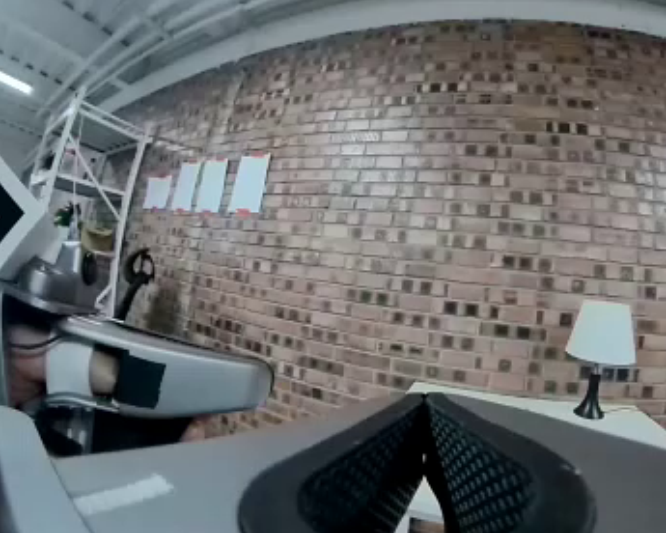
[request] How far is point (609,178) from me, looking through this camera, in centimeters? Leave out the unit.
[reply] 67.2
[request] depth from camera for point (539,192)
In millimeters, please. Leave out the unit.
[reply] 799
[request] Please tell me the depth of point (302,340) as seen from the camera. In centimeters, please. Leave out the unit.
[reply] 120.8
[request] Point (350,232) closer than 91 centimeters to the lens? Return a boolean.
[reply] false
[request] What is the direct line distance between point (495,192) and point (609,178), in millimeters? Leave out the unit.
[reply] 426
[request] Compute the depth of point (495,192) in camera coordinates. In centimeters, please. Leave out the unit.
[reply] 87.9
